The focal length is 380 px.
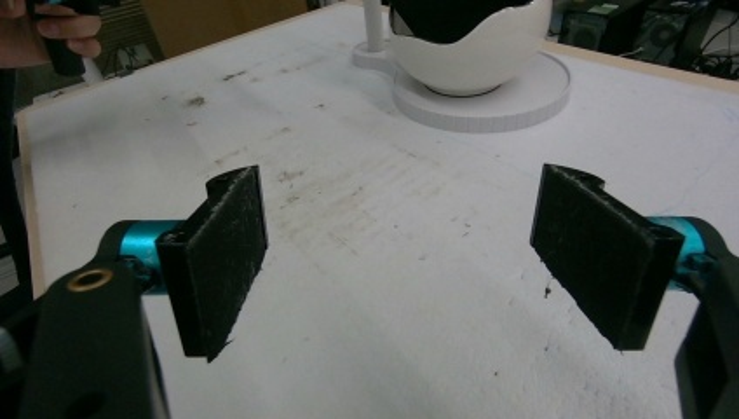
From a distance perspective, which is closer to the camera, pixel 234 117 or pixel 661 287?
pixel 661 287

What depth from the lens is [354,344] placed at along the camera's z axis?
0.616 ft

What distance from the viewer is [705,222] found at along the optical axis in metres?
0.082

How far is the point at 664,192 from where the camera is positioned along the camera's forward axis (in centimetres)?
23.8

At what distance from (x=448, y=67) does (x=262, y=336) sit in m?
0.241

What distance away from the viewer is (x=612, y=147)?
0.279m

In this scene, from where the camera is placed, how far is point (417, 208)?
256mm

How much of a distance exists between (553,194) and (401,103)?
0.269 meters

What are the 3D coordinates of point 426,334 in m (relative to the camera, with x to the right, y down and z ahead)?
(0.028, 0.062, 0.187)

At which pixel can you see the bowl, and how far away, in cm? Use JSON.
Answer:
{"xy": [474, 61], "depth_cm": 29.3}

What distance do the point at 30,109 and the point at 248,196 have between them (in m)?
0.563

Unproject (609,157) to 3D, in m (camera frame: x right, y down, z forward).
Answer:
(0.172, -0.036, 0.270)

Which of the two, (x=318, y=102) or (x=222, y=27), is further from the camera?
(x=222, y=27)

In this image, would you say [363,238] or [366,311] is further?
[363,238]

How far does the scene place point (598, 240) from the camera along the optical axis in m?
0.084

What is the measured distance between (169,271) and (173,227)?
0.044 feet

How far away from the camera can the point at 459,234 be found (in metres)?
0.233

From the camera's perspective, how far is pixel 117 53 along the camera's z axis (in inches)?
80.29
